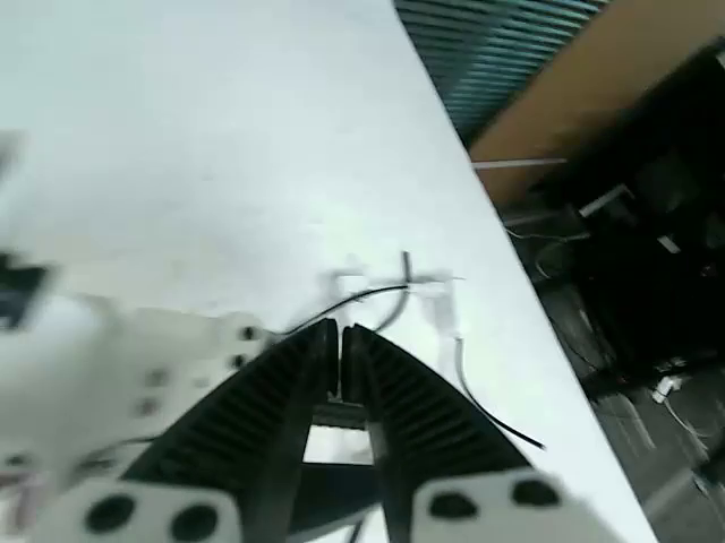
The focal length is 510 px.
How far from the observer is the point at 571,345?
1.699m

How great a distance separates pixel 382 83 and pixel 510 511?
0.613 meters

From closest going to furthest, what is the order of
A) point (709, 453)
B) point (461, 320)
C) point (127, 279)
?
point (127, 279) → point (461, 320) → point (709, 453)

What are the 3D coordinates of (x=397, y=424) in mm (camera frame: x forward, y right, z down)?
(96, 8, 30)

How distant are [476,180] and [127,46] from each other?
1.309 ft

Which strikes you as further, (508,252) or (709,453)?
(709,453)

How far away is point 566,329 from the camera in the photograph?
172.6cm

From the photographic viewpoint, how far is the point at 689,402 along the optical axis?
1.895 meters

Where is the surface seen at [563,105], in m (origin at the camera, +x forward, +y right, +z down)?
(1.205, 0.483, -0.370)

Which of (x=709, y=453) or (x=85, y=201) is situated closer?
(x=85, y=201)

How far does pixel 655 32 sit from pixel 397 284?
3.166 feet

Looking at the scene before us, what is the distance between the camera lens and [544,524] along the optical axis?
0.070 m

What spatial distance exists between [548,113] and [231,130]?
3.117 feet

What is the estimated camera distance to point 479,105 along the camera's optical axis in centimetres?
111.9

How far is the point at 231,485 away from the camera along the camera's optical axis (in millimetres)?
82

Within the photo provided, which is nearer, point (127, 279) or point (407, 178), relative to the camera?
point (127, 279)

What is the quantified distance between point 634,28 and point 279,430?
1.210m

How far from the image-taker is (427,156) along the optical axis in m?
0.604

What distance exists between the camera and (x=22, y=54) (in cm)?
42.5

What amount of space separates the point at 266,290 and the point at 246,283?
1.8cm

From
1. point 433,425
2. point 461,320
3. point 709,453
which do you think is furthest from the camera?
point 709,453

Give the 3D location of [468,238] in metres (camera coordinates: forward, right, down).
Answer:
(0.570, 0.124, -0.029)

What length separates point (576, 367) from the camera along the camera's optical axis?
1661 mm
